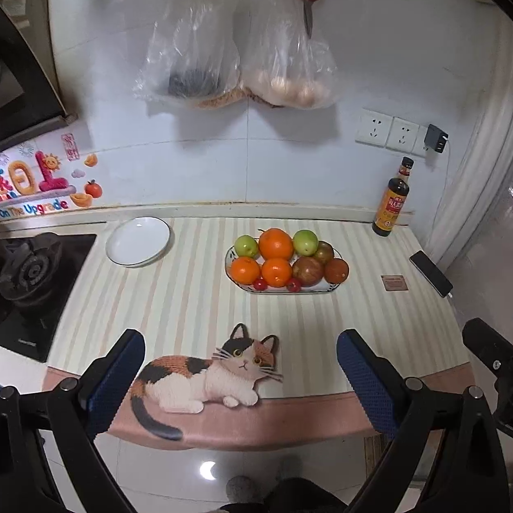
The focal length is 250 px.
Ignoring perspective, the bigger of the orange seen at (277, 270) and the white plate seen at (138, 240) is the white plate.
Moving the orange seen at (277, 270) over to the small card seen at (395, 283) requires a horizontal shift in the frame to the right.
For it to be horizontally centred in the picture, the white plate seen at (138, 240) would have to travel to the right.
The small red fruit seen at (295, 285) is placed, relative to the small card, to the left in this shot.
